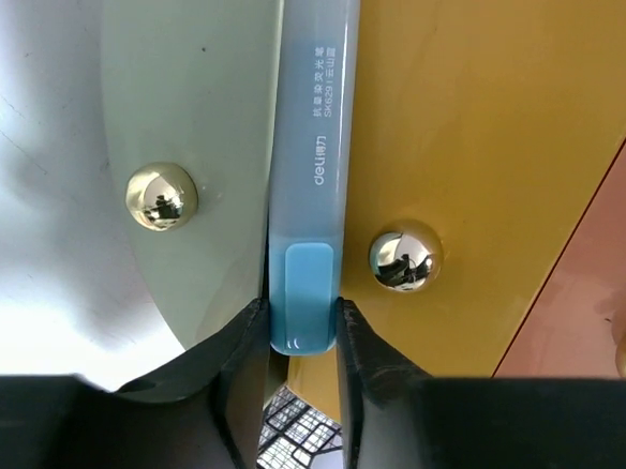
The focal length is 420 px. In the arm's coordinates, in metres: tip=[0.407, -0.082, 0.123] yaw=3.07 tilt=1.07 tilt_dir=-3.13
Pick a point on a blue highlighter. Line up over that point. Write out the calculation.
Blue highlighter: pixel (310, 205)
Going straight down, the gripper lands at: (94, 213)
Offset right in the image ≈ 0.006 m
Offset up in the image ≈ 0.043 m
Image right, in the arm's axes = (cos(yaw), sin(yaw)) = (cos(3.07), sin(3.07)) = (-0.997, 0.072)
Image up, in the arm's axes = (-sin(yaw), cos(yaw)) = (-0.072, -0.997)
Move = offset right × image right + offset up × image up = 0.006 × (-0.997, 0.072) + 0.043 × (-0.072, -0.997) = (-0.009, -0.042) m
New position = tip + move = (0.407, -0.082) + (-0.009, -0.042) = (0.398, -0.124) m
Distance to move = √((-0.009)² + (-0.042)²) = 0.043 m
Lined up before the move (within 0.02 m)? 0.043 ≥ 0.02, so no
